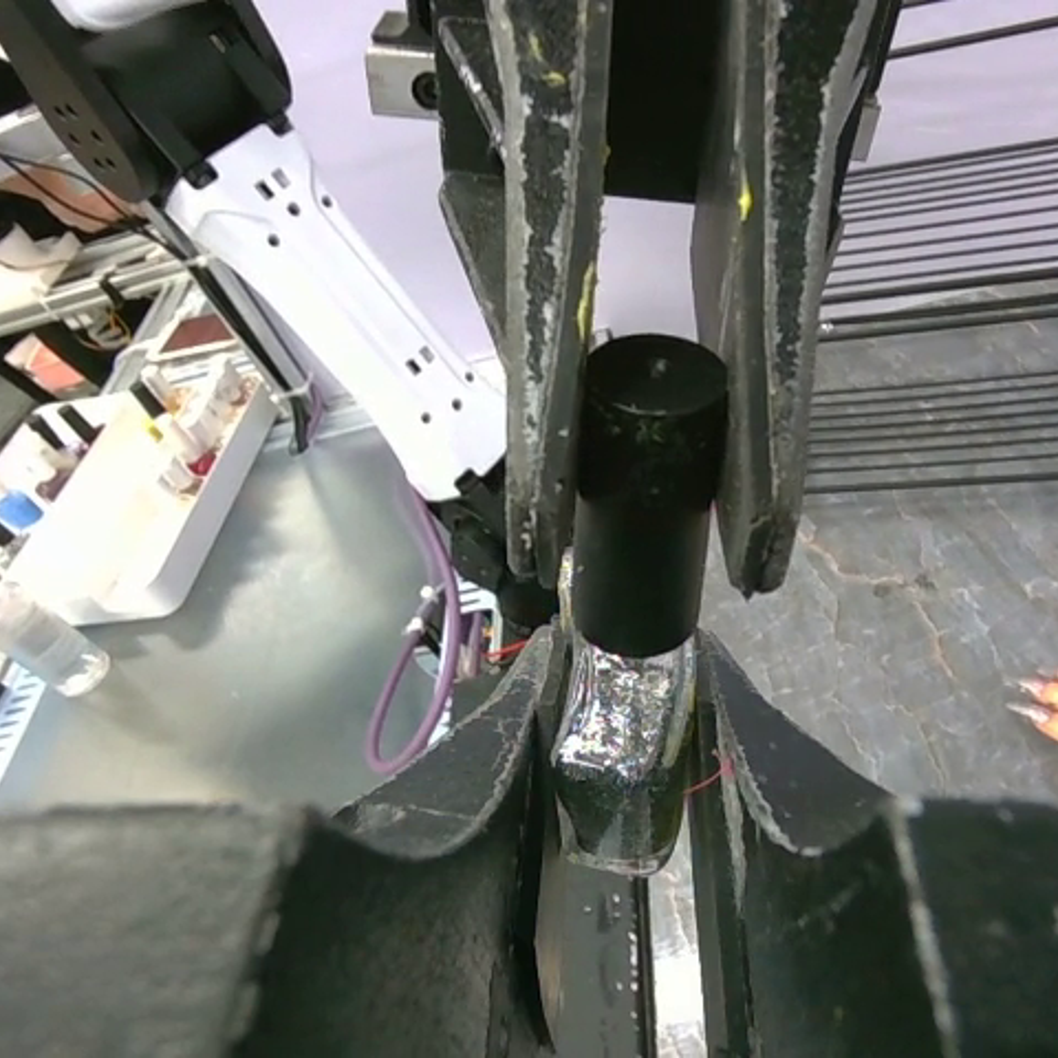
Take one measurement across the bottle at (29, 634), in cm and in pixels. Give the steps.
Physical size ~ 4.1 cm
Edges: (13, 658), (47, 609)
Size in pixels = sqrt((47 - 13)**2 + (658 - 609)**2) = 60 px
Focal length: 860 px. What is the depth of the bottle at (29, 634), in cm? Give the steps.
Depth = focal length * physical size / size in pixels = 860 * 4.1 / 60 = 58.8 cm
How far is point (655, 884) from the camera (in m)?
0.453
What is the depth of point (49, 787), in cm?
60.3
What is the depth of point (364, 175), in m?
0.672
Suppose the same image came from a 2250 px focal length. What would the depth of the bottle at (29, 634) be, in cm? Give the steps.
Depth = focal length * physical size / size in pixels = 2250 * 4.1 / 60 = 153.8 cm
